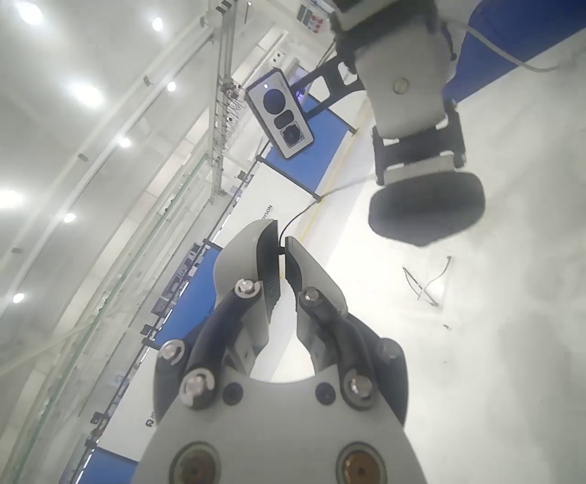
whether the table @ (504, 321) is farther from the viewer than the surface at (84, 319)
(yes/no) no
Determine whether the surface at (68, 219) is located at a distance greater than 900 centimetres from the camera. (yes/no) no
